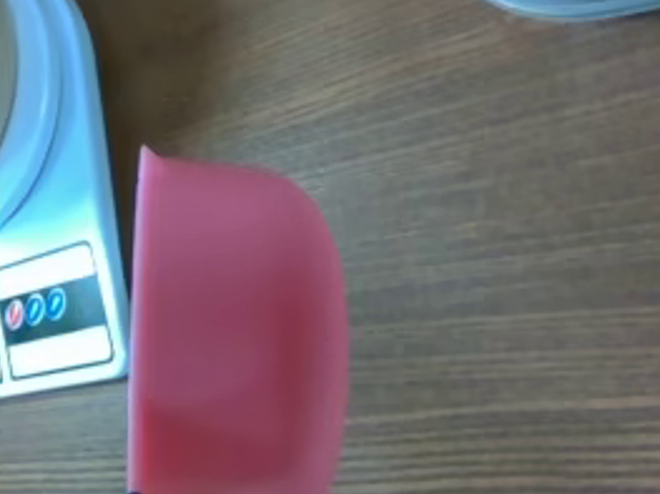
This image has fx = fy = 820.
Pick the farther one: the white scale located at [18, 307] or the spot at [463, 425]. The farther one is the white scale located at [18, 307].
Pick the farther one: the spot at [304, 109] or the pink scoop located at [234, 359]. The farther one is the spot at [304, 109].
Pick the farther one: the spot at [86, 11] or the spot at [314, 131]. The farther one is the spot at [86, 11].
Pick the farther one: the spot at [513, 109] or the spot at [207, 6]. The farther one is the spot at [207, 6].
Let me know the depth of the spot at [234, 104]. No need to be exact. About 348 mm.
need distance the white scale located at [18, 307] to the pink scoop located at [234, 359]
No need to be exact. approx 287 mm
